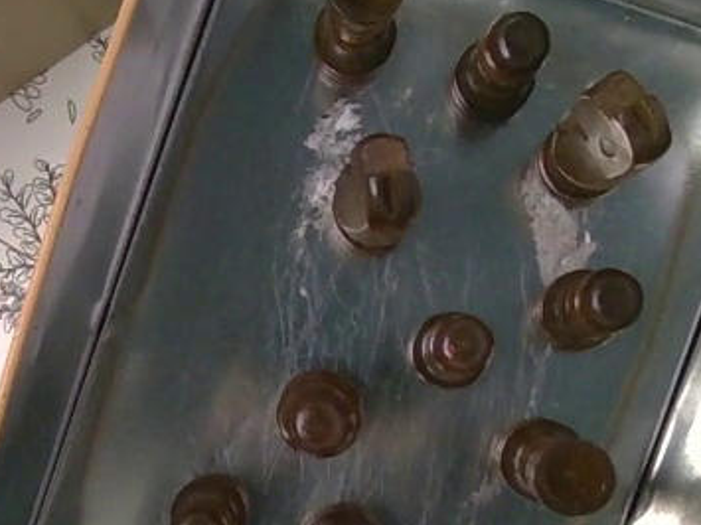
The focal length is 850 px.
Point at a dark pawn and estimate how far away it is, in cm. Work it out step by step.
Position in the image: (557, 468)
Edge pixels: (540, 501), (576, 433)
Apparent size = √((576 − 540)² + (501 − 433)²) = 77 px
Actual size ≈ 1.3 cm
Distance = focal length × actual size / apparent size = 850 × 1.3 / 77 = 14.4 cm
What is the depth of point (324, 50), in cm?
16.5
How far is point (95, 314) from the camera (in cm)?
17.4
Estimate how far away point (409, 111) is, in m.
0.172
